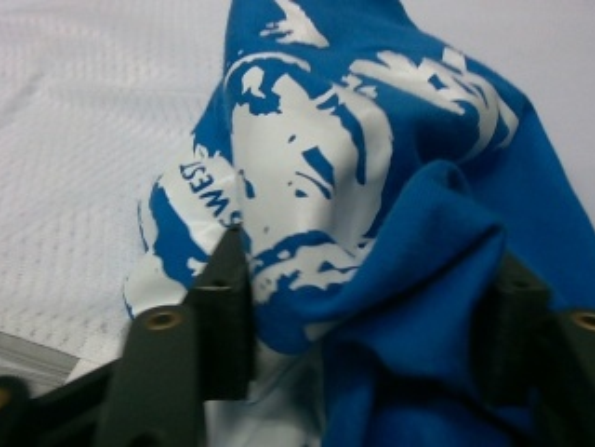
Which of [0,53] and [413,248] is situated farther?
[0,53]

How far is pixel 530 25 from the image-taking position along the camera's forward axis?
0.673 ft

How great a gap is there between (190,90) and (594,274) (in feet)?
0.598

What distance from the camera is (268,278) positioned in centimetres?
7.9

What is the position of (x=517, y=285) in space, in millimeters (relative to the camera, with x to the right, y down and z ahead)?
(41, 12, 73)

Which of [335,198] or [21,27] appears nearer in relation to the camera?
[335,198]

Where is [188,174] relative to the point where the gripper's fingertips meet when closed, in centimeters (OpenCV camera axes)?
(-4.8, -2.4, 1.6)

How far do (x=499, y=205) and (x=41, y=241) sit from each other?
169mm

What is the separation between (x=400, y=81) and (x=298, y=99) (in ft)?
0.088

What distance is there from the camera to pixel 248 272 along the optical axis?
84 millimetres

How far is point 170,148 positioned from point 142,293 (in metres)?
0.087

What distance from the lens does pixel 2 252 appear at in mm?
158

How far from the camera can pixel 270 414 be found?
94mm

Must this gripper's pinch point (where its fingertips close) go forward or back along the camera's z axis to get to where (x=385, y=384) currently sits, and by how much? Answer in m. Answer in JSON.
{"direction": "back", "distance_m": 0.021}

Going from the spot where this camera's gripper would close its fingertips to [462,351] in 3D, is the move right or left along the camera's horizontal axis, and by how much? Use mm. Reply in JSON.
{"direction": "right", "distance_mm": 20}

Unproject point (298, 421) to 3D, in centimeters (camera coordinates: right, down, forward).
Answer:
(0.0, 4.5, 9.2)

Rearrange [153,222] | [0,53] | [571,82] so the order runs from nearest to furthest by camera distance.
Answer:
[153,222]
[571,82]
[0,53]

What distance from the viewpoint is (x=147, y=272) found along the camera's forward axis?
11.5 cm

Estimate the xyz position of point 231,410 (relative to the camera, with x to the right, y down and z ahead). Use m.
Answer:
(-0.015, 0.044, 0.095)

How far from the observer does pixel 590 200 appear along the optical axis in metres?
0.141

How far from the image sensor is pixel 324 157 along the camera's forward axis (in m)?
0.080

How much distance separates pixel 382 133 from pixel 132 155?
0.132 m

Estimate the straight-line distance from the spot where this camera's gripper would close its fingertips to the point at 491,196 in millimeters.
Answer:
61

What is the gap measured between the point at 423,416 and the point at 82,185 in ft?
0.517

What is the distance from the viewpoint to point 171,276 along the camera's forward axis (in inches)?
4.21

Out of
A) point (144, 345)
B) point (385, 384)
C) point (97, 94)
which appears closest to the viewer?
point (144, 345)

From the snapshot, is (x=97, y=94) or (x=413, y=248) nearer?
(x=413, y=248)
